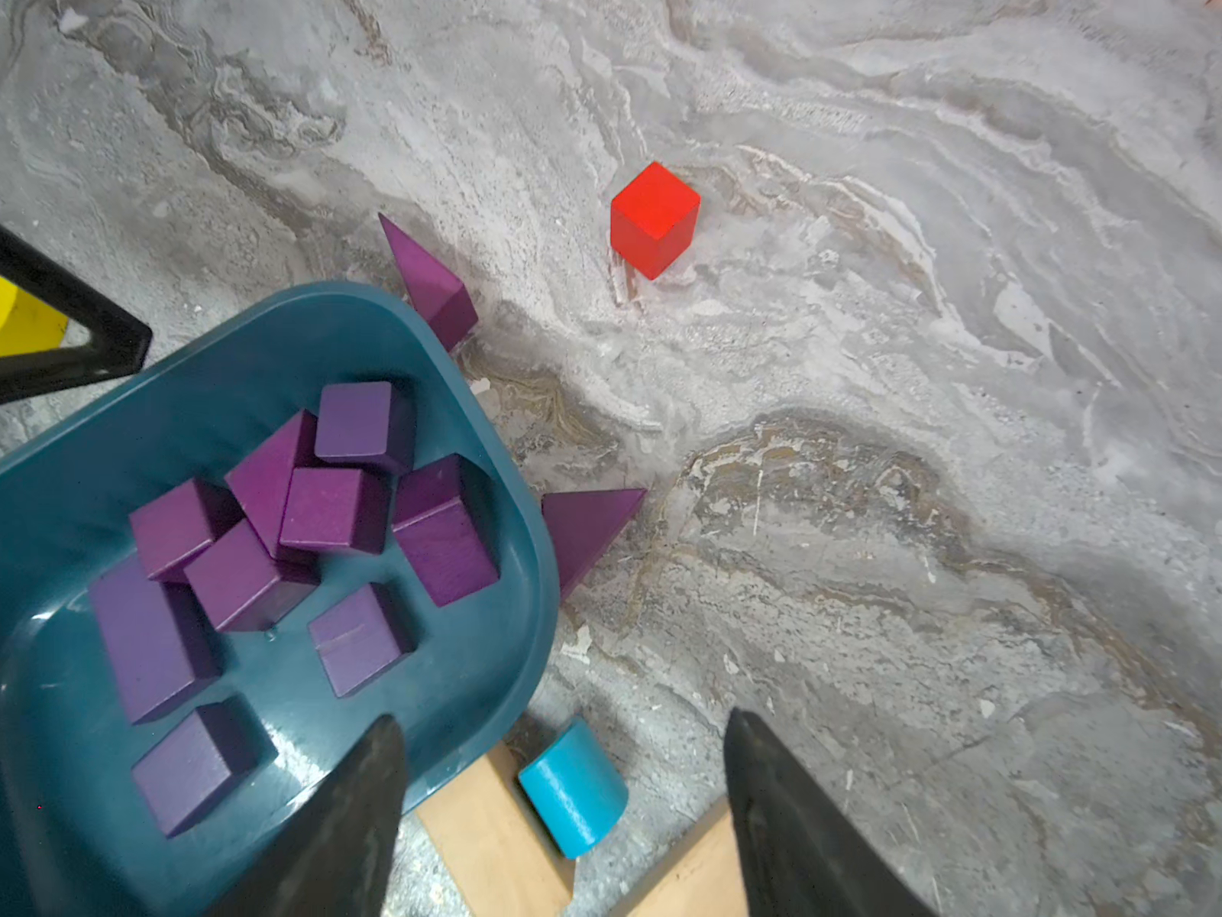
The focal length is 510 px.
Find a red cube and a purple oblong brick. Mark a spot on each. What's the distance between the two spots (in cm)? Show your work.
Red cube: pixel (654, 208), depth ~ 23.3 cm
Purple oblong brick: pixel (165, 666), depth ~ 20.8 cm
Offset across the image ~ 27.4 cm
Depth offset = 23.3 - 20.8 = 2.5 cm
Straight-line distance = sqrt(offset across the image**2 + depth offset**2) = sqrt(27.4**2 + 2.5**2) = 27.5 cm
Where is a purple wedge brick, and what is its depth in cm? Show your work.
Location: (251, 587)
Opposite edges: (216, 543), (280, 617)
Apparent size = sqrt((280 - 216)**2 + (617 - 543)**2) = 98 px
Real size ~ 3.8 cm
Distance from the camera = focal length * real size / apparent size = 510 * 3.8 / 98 = 19.8 cm
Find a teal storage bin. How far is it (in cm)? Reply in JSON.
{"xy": [7, 819], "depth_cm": 20.4}
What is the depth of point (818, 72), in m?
0.284
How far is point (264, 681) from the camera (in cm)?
21.9
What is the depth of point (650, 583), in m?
0.217
